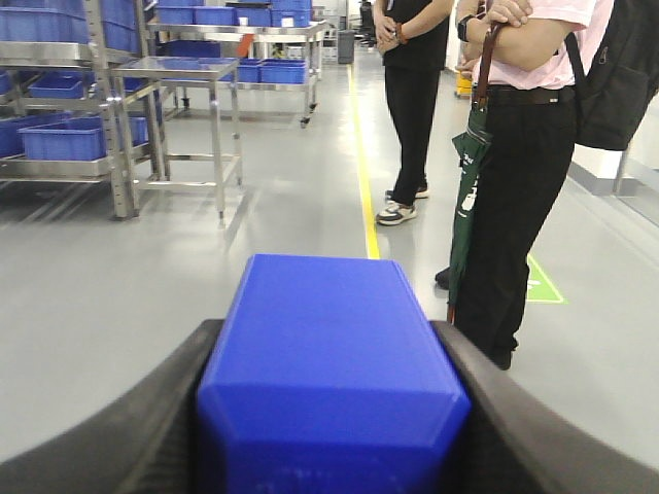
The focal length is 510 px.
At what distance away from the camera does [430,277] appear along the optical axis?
2235 millimetres

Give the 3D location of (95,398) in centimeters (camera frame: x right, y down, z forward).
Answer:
(-68.2, 49.0, 150.1)

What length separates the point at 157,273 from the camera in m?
2.204

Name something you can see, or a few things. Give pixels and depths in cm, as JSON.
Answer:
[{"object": "solid blue block", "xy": [330, 382], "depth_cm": 8.4}]

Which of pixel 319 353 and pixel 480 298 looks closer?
pixel 319 353

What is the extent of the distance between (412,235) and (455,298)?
112.8 centimetres

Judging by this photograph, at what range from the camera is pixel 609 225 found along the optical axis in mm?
2843

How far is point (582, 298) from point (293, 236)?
133.2cm

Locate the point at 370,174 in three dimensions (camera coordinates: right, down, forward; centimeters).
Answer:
(28.7, -39.7, 354.9)

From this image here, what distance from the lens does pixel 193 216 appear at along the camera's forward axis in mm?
2780

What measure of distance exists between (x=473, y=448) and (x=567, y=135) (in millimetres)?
1365

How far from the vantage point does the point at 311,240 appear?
255.2cm

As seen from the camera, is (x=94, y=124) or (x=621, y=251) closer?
(x=621, y=251)

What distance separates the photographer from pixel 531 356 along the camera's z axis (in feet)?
5.767

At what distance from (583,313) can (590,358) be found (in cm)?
30.5

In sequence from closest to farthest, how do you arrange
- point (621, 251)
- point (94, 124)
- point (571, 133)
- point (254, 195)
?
point (571, 133) → point (621, 251) → point (94, 124) → point (254, 195)

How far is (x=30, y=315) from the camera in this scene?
188.7cm

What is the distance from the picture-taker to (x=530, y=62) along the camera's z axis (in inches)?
47.08
